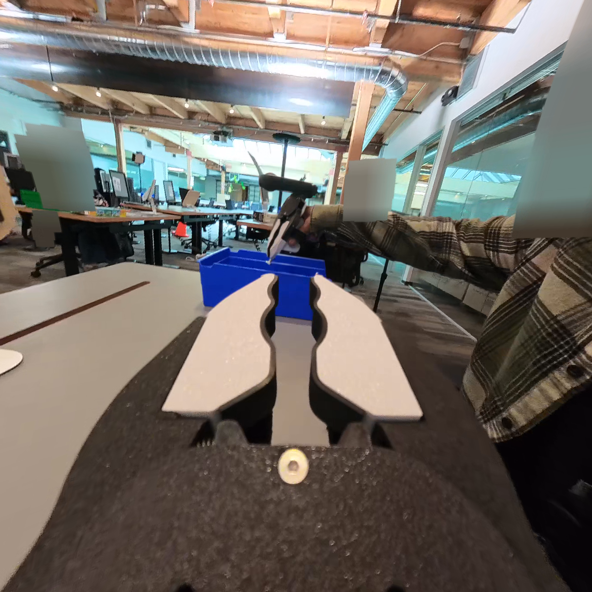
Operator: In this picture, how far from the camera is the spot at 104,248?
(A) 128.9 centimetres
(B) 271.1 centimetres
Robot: (B)
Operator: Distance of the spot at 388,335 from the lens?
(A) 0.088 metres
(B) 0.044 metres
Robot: (A)
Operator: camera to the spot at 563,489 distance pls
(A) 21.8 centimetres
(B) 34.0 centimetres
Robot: (A)
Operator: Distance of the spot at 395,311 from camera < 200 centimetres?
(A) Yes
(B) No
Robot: (B)
